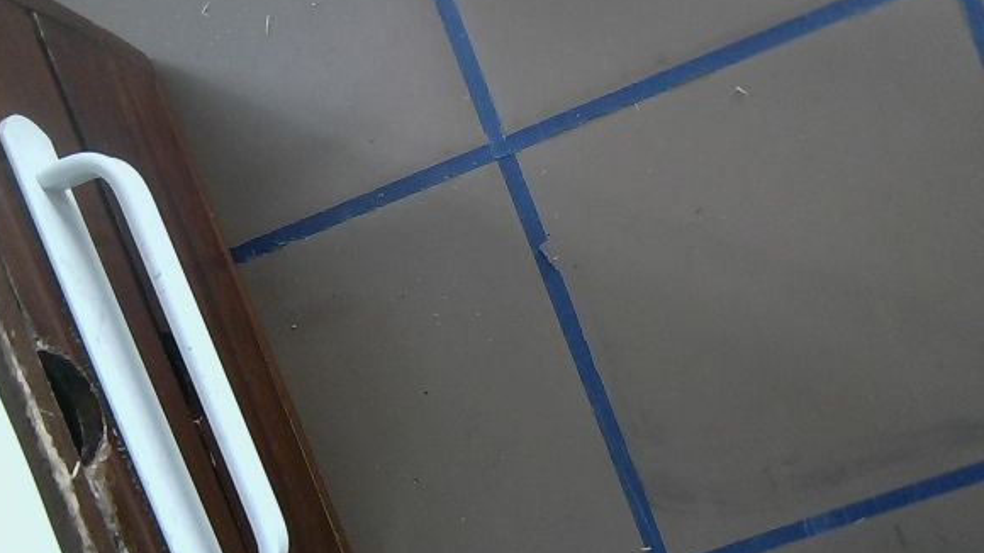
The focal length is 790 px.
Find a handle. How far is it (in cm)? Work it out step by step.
Location: (46, 175)
Edges: (100, 378), (208, 333)
Size in pixels = √((208 - 100)² + (378 - 333)²) = 117 px
Physical size ≈ 3.8 cm
Depth = focal length × physical size / size in pixels = 790 × 3.8 / 117 = 25.7 cm
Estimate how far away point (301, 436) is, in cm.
42.7
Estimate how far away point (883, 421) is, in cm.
39.7
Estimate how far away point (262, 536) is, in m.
0.277
